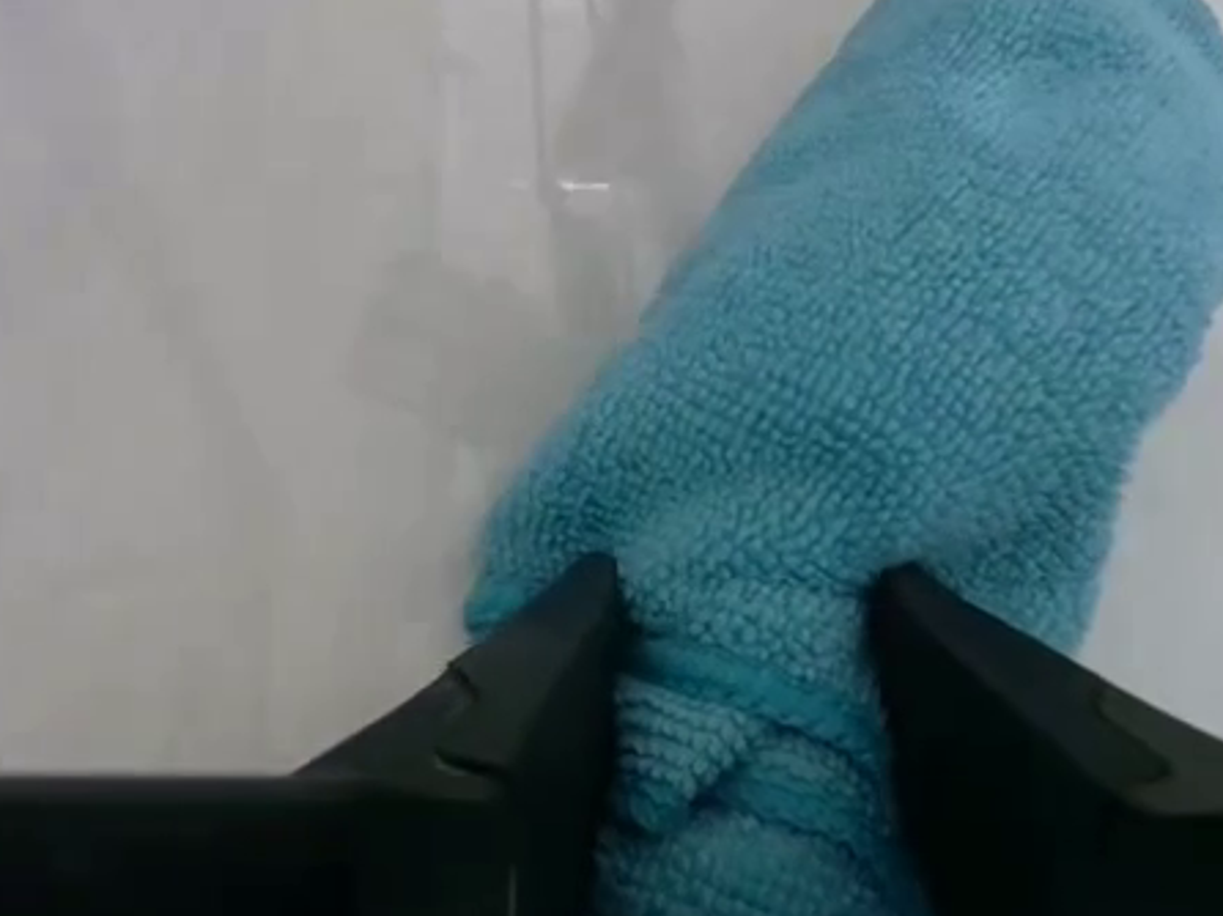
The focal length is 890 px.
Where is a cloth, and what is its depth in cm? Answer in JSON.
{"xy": [936, 385], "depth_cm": 10.0}
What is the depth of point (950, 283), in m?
0.105
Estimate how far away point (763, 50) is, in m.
0.169
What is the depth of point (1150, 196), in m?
0.117
